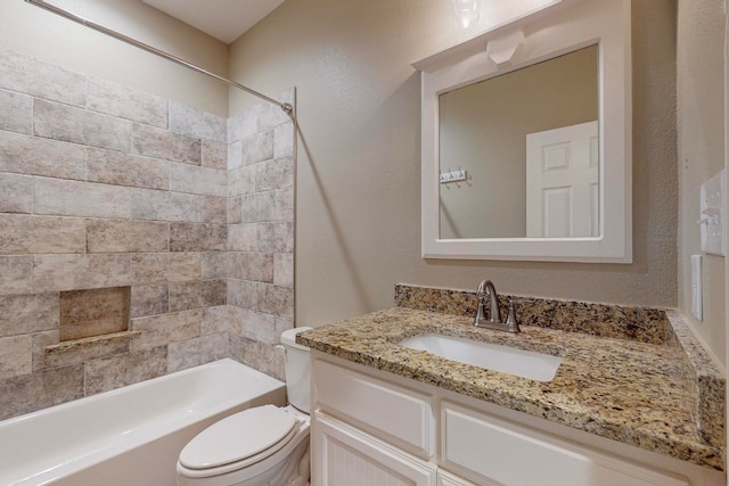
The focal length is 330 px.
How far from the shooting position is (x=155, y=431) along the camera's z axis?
1.51 meters

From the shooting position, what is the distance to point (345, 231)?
5.71 feet

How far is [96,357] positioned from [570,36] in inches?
105

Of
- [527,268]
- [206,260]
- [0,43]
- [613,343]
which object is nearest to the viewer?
[613,343]

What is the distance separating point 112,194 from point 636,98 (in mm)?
2468

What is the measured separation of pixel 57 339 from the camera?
1.74 metres

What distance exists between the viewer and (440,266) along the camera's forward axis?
1.39 meters

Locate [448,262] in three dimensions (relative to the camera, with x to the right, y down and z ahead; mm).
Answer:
(348, 81, 1371)

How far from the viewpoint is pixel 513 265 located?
1.22 meters

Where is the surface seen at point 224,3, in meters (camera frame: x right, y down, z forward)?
(-0.88, -1.52, 2.09)

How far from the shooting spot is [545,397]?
63 centimetres

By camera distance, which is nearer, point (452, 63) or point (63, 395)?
point (452, 63)

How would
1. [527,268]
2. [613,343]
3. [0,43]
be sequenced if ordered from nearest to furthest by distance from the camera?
[613,343] → [527,268] → [0,43]

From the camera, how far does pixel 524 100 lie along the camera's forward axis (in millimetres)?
1208

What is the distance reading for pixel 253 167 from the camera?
2262 mm

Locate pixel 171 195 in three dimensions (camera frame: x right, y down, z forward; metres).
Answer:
(-1.27, -0.31, 2.16)

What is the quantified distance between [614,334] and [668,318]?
5.7 inches

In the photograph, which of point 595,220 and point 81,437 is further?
point 81,437

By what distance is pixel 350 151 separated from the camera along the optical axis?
1718 millimetres

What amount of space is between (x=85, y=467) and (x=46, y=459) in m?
0.57

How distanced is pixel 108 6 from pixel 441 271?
241 cm

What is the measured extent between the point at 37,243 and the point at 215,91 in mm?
1459

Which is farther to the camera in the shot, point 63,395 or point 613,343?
point 63,395
